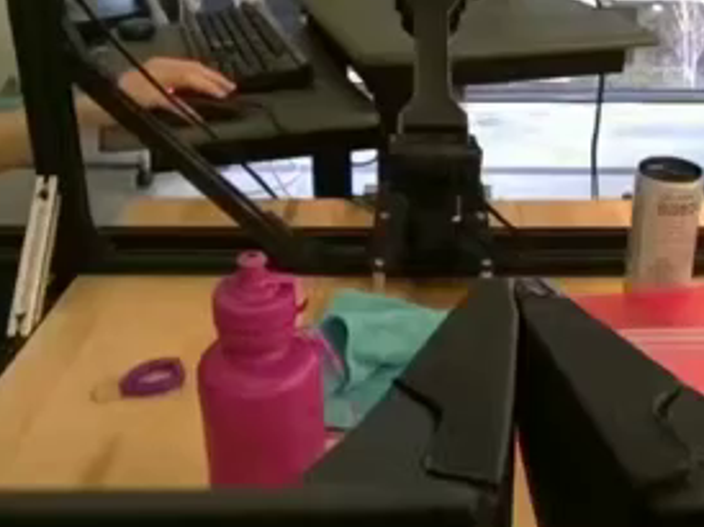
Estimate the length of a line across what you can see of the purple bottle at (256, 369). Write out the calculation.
Real size ≈ 6.8 cm
Opposite edges: (197, 373), (320, 365)
Apparent size = √((320 - 197)² + (373 - 365)²) = 123 px
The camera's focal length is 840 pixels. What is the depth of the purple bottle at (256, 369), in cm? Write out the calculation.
Depth = focal length · real size / apparent size = 840 · 6.8 / 123 = 46.4 cm
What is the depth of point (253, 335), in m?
0.448
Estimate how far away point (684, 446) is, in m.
0.063
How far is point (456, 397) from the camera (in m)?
0.072
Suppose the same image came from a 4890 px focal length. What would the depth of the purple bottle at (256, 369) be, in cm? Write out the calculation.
Depth = focal length · real size / apparent size = 4890 · 6.8 / 123 = 270.3 cm
